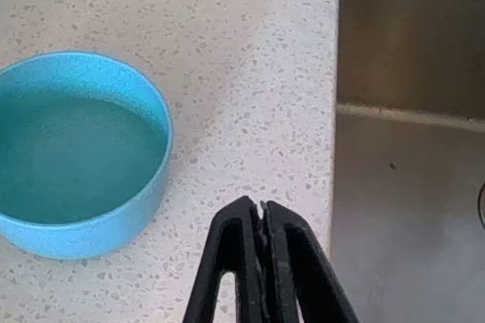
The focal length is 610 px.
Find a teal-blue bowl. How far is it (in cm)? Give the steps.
Pixel: (63, 153)
Opposite edges: (62, 51), (62, 259)
Apparent size = 259 − 51 = 208 px
Physical size ≈ 12.4 cm
Depth = focal length × physical size ÷ apparent size = 610 × 12.4 ÷ 208 = 36.4 cm
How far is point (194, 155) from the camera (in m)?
0.394
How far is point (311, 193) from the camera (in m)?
0.384
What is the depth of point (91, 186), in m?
0.371
